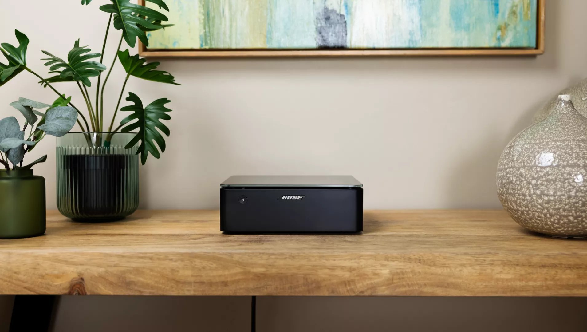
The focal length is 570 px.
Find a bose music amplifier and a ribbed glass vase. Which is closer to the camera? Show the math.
Bose music amplifier: pixel (290, 204), depth ≈ 84.7 cm
Ribbed glass vase: pixel (97, 177), depth ≈ 96.9 cm
Compare the depths: 84.7 < 96.9
Answer: bose music amplifier
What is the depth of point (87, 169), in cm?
96.6
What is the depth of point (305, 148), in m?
1.142
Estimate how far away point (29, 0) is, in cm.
113.6
